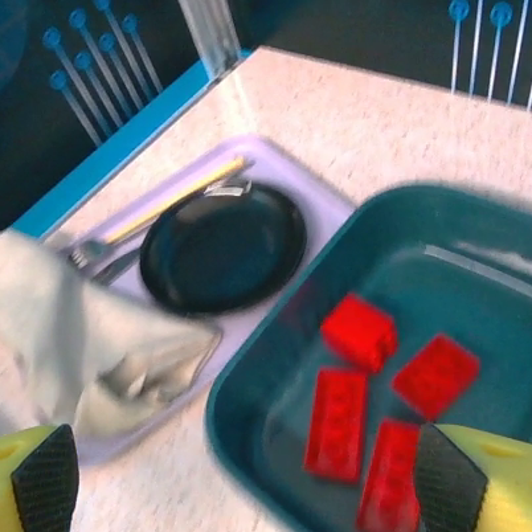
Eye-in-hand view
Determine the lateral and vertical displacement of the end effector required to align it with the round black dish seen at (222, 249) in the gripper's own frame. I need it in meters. left by 0.016 m, down by 0.121 m
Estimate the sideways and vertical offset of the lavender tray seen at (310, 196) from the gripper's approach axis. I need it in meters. right by 0.064 m, down by 0.087 m
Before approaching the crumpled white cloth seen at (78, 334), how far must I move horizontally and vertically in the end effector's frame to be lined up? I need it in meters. left by 0.134 m, down by 0.173 m
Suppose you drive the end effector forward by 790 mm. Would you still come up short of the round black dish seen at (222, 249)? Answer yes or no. no
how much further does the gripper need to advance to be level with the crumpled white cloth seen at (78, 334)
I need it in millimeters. 289 mm
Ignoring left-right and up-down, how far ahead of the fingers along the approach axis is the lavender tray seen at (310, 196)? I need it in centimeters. 38.5 cm
